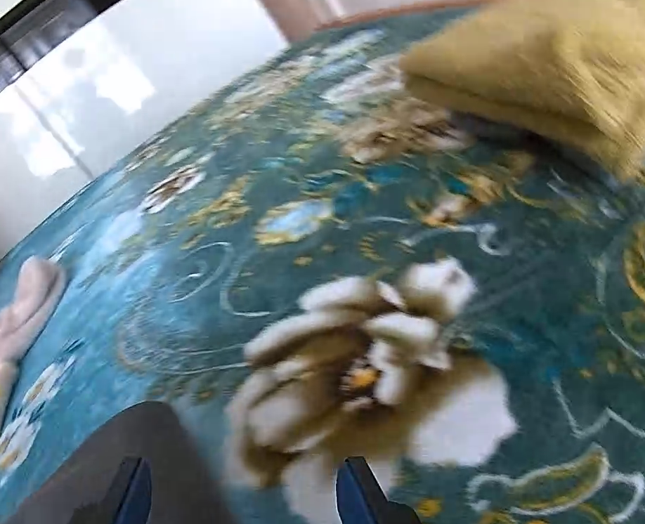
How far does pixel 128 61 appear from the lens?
4.883 ft

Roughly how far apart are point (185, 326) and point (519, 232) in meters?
0.258

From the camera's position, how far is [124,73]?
58.94 inches

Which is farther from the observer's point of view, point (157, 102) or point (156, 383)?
point (157, 102)

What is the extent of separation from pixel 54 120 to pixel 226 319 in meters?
1.601

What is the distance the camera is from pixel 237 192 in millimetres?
508

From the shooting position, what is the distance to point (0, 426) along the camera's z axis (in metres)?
0.381

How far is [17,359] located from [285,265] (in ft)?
1.416

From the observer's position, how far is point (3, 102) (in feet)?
4.257

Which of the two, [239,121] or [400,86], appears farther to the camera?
[239,121]

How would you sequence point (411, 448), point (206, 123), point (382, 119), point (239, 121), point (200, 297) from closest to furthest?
point (411, 448) < point (200, 297) < point (382, 119) < point (239, 121) < point (206, 123)

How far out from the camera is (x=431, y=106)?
442mm

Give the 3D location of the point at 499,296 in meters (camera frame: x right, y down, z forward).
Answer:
(0.094, 0.014, 0.215)

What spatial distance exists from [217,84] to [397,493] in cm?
179.4

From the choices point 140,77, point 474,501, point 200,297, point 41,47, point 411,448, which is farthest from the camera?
point 41,47

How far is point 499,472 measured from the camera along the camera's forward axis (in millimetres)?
145

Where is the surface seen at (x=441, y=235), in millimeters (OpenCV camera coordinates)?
(77, -19, 273)

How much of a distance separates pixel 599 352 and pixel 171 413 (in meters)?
0.251

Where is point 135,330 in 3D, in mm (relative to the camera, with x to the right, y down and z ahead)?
(-176, 61, 376)

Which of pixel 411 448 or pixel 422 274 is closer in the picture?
pixel 411 448

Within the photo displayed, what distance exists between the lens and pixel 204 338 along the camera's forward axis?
1.017 feet

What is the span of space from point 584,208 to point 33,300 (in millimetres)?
657

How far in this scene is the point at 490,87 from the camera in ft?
0.774
